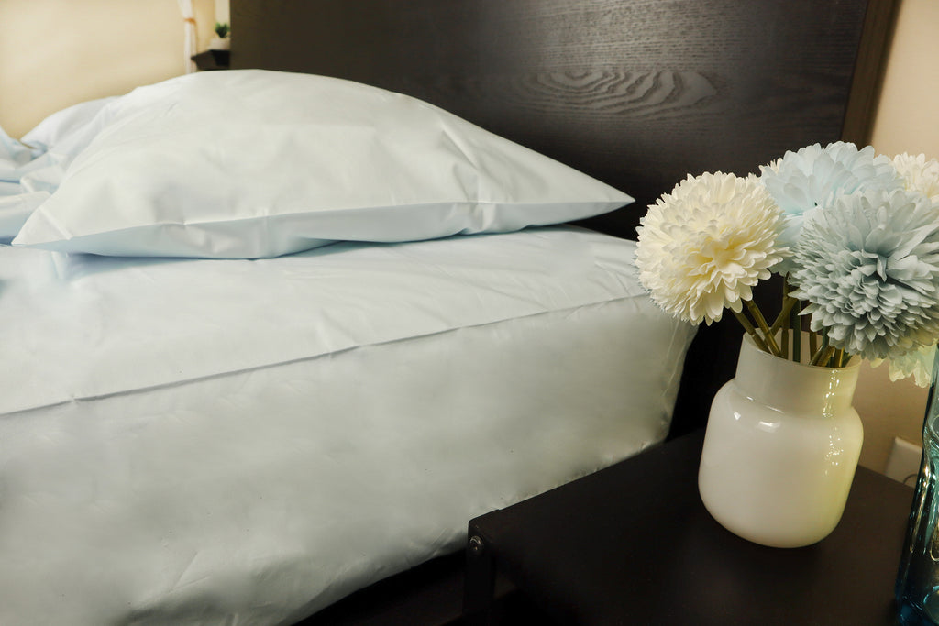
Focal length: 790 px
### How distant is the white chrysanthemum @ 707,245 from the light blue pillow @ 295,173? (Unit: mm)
492 mm

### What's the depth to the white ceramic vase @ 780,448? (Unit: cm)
62.5 cm

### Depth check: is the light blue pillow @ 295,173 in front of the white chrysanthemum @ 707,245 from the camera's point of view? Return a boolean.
false

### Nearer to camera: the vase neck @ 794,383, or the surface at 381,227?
the vase neck @ 794,383

